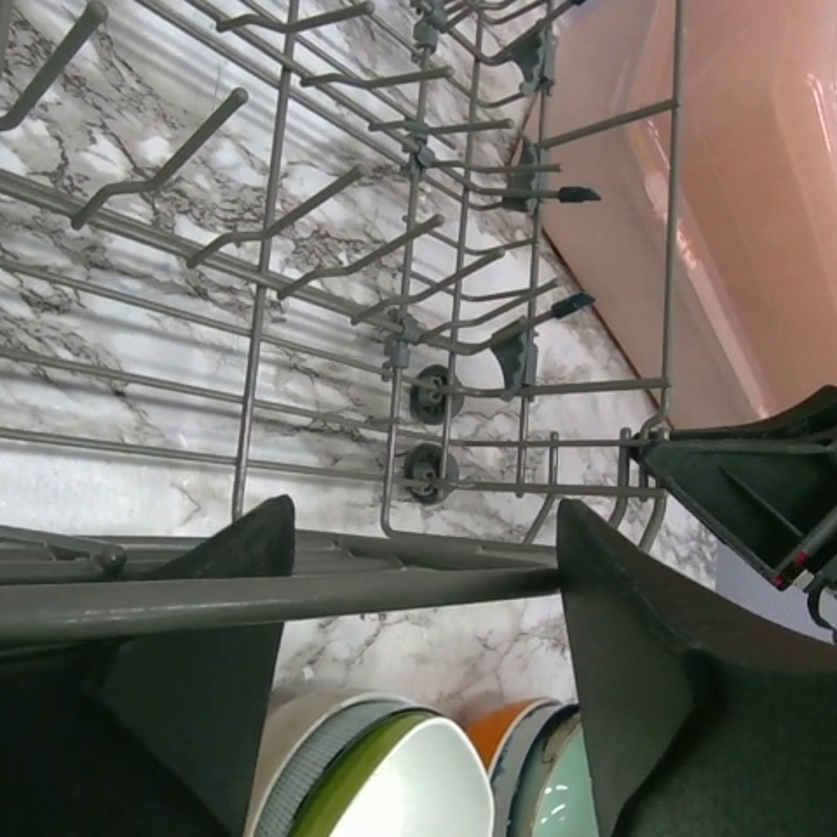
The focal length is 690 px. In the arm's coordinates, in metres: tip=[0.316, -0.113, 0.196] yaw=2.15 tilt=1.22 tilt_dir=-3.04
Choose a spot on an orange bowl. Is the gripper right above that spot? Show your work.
Orange bowl: at (489, 731)
Spot straight below the gripper: (66, 509)
Gap right in the image ≈ 0.225 m
Gap up in the image ≈ -0.131 m
Image right, in the arm's axes = (cos(yaw), sin(yaw)) = (cos(2.15), sin(2.15)) = (-0.547, 0.837)
Image up, in the arm's axes = (-sin(yaw), cos(yaw)) = (-0.837, -0.547)
Move = gap right × image right + gap up × image up = 0.225 × (-0.547, 0.837) + (-0.131) × (-0.837, -0.547) = (-0.013, 0.260) m
New position = tip + move = (0.316, -0.113) + (-0.013, 0.260) = (0.303, 0.147) m
Distance to move = √((-0.013)² + 0.260²) = 0.260 m
Lined up (within 0.02 m)? 0.260 ≥ 0.02, so no
